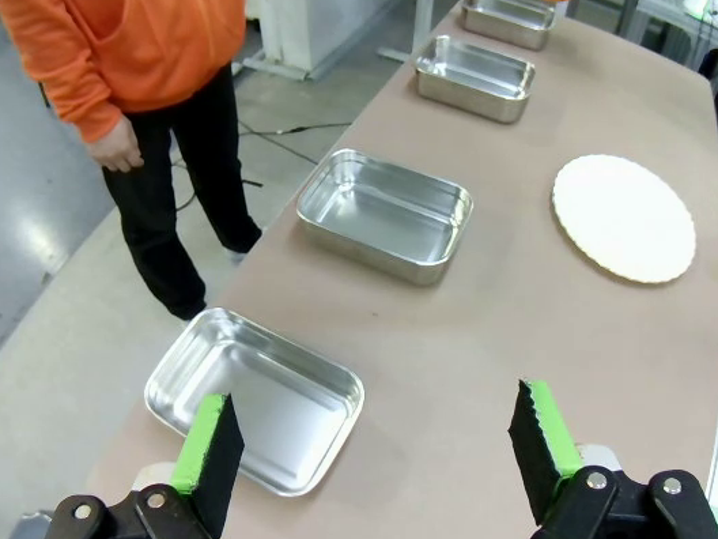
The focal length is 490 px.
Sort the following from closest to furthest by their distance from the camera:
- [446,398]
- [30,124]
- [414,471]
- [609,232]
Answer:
[414,471], [446,398], [609,232], [30,124]

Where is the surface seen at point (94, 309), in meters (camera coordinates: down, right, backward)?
(0.144, -0.941, -1.582)

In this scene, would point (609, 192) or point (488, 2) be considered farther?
point (488, 2)

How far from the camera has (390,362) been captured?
0.502 metres

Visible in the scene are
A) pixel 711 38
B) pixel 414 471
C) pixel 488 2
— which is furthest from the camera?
pixel 711 38

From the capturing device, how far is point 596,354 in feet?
1.658

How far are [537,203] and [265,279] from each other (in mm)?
367

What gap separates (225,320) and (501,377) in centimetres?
28.7

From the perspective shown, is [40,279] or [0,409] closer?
[0,409]

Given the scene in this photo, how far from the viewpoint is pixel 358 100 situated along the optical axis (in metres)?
2.196

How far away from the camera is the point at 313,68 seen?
227.8 centimetres

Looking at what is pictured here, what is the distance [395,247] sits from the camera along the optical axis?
577 millimetres

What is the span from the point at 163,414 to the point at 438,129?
538 mm

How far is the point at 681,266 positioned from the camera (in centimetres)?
55.9

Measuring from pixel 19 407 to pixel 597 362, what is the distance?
5.581 feet

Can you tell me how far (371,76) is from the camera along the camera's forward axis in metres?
2.300

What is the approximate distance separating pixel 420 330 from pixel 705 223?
1.607 ft

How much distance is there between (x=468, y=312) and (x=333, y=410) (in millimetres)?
185

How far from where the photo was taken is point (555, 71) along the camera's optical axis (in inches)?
32.24

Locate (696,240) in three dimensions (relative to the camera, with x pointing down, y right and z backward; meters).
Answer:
(-0.042, 0.494, -0.602)

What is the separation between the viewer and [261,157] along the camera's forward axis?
1.987 meters

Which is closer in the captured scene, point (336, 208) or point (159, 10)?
point (336, 208)

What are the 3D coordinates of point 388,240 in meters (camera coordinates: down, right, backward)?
(-0.035, 0.035, -0.584)
